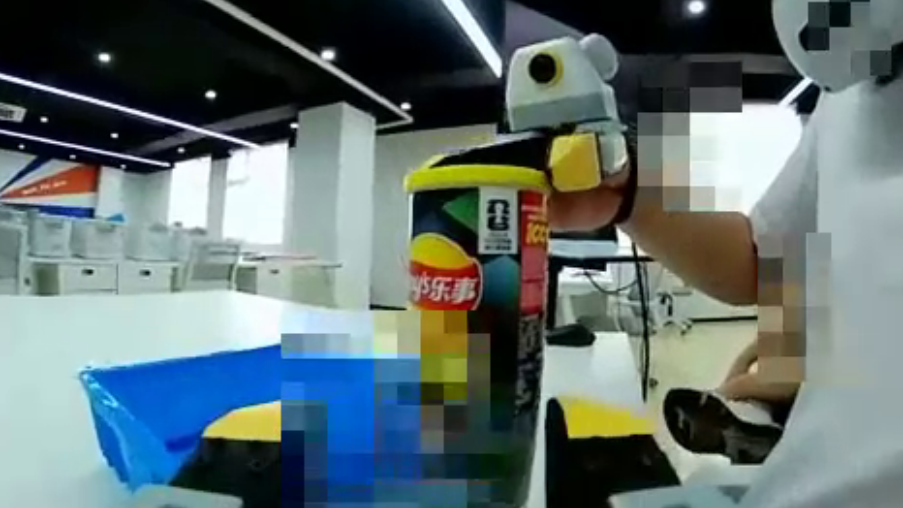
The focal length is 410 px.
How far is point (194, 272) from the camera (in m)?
2.412
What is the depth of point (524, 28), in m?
0.940
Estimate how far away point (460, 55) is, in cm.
377.5
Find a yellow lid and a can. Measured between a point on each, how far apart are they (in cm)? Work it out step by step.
Yellow lid: at (471, 173), depth ≈ 16.4 cm
Can: at (479, 212), depth ≈ 16.1 cm
Difference in the image plane ≈ 1.6 cm
Depth difference = 16.4 − 16.1 = 0.3 cm
Distance = √(difference in the image plane² + depth difference²) = √(1.6² + 0.3²) = 1.6 cm
